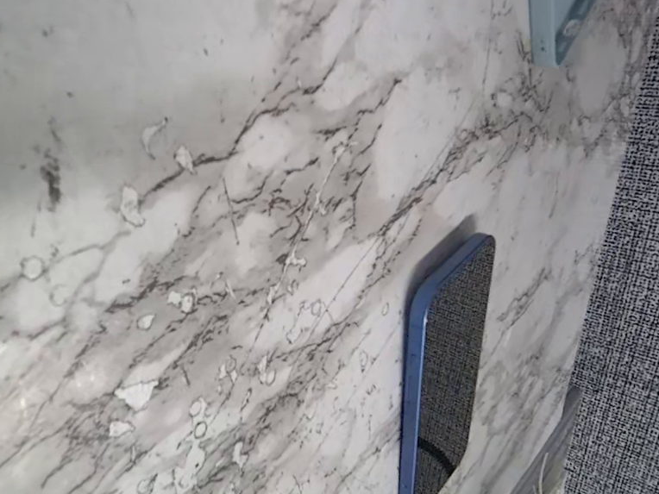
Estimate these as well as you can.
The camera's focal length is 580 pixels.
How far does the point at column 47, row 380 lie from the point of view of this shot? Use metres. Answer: 0.117 m
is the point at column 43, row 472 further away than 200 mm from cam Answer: no
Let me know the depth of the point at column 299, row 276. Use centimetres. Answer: 19.3 cm
